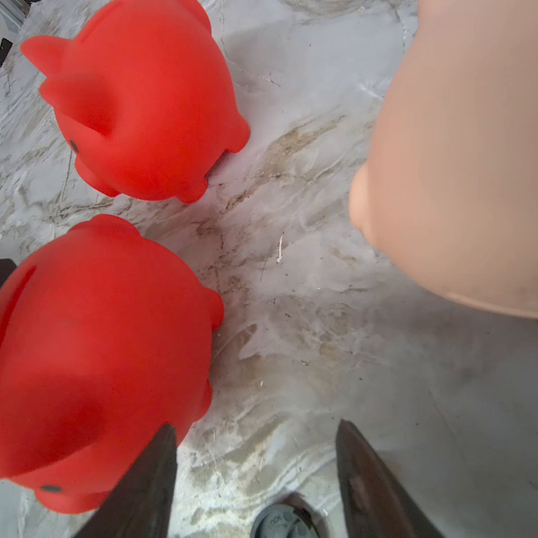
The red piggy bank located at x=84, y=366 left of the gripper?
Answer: yes
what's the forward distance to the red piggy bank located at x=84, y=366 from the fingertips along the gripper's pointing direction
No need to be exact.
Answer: approx. 2 cm
